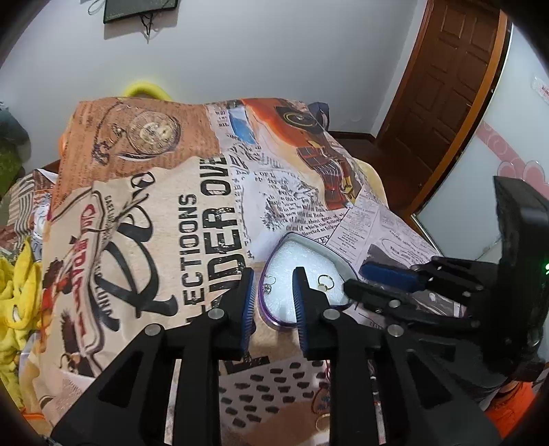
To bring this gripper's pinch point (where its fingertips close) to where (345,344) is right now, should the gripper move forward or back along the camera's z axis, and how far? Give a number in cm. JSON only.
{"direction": "back", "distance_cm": 6.9}

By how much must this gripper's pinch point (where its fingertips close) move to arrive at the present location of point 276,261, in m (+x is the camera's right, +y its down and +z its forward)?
(0.002, 0.009, 0.090)

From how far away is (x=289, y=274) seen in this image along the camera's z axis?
21.2 centimetres

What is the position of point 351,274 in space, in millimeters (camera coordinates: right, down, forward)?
(81, 56, 207)

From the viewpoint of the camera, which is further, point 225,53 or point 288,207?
point 225,53

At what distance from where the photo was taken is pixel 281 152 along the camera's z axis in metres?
0.477

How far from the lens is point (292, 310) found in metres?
0.182

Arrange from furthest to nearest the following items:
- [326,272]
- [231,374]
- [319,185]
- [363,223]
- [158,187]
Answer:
[319,185], [363,223], [158,187], [326,272], [231,374]

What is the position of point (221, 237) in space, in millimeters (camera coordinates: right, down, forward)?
(-62, 19, 236)

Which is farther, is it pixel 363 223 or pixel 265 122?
pixel 265 122

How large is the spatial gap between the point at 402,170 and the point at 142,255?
209.5cm

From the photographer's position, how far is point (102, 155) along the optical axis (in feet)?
1.011

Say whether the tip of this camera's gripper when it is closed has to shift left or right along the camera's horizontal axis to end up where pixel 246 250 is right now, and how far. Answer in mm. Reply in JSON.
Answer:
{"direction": "left", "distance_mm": 30}

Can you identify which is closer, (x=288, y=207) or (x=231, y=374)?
(x=231, y=374)

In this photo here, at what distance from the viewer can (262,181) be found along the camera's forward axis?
304mm

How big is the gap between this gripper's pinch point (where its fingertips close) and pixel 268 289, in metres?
0.071

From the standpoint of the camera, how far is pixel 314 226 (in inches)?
11.56

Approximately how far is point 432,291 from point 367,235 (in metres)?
0.154

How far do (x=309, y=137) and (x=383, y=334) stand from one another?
1.860 ft

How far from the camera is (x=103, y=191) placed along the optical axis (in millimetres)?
278

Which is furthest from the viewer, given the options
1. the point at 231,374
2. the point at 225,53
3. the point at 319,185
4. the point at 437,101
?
the point at 437,101

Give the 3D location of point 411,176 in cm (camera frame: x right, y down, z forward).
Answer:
(125.1, -40.6, 161.4)

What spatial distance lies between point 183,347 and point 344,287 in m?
0.131

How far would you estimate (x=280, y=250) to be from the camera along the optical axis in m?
0.230

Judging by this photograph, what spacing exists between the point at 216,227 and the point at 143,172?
0.206 metres

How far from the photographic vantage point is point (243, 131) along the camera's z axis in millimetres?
539

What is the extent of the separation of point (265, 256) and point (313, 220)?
0.364ft
